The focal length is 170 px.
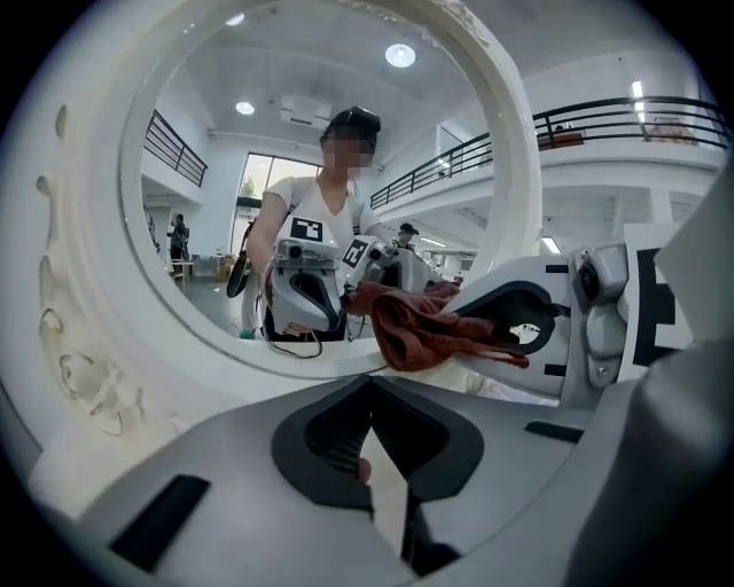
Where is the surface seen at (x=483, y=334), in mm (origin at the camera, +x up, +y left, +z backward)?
(-28, -76, -101)

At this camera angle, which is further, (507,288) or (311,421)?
(507,288)

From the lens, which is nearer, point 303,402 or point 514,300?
point 303,402

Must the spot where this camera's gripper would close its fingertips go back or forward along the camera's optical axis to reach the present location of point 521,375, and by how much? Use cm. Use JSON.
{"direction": "back", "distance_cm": 3.0}

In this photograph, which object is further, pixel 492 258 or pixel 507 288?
pixel 492 258

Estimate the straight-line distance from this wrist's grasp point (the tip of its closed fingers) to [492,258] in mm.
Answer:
222

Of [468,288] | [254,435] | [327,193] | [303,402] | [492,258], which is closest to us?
[254,435]

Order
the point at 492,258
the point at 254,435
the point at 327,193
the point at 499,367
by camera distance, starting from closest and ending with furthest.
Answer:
the point at 254,435
the point at 499,367
the point at 492,258
the point at 327,193

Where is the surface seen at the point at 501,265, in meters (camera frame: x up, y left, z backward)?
(0.021, -0.107, -0.119)

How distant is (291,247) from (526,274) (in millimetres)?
260

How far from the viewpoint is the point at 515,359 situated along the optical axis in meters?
0.09

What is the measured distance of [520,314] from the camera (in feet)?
0.37

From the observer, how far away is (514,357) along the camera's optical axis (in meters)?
0.09

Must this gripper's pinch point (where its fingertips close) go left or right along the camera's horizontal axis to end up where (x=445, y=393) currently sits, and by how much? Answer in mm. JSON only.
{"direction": "right", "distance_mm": 32}

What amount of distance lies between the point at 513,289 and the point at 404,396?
10.4 cm

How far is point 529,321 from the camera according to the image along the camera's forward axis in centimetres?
11.4

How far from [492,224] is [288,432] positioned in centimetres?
31.9

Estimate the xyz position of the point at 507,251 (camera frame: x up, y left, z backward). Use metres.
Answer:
(0.056, -0.194, -0.202)

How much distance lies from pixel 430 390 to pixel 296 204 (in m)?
0.64

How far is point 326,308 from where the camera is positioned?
199 mm

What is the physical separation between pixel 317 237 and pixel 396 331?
0.20 m

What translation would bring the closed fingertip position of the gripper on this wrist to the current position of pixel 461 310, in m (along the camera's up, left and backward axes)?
(0.038, -0.067, -0.020)

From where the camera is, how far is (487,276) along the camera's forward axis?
12.5 cm

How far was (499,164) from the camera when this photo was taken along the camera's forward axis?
0.21m

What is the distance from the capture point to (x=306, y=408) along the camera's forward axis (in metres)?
0.06

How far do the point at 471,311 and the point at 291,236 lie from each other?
0.803 feet

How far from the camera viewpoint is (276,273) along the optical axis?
0.22 m
